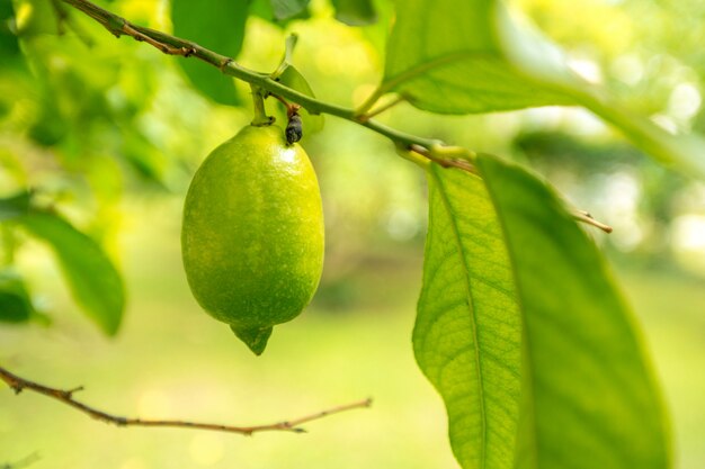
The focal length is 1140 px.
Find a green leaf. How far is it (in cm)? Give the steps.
Position in the image: (82, 269)
Edge pixels: (41, 213), (119, 323)
Apparent size = √((119 - 41)² + (323 - 213)²) = 135 px
Actual size ≈ 6.8 cm
Depth = focal length × actual size / apparent size = 1140 × 6.8 / 135 = 57.4 cm
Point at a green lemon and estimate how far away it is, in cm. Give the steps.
Position in the image: (253, 234)
Edge pixels: (249, 346), (258, 128)
Apparent size = √((258 - 249)² + (346 - 128)²) = 218 px
Actual size ≈ 7.3 cm
Depth = focal length × actual size / apparent size = 1140 × 7.3 / 218 = 38.2 cm
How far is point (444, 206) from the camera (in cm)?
38.4
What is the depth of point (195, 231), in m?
0.38
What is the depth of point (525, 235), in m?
0.30
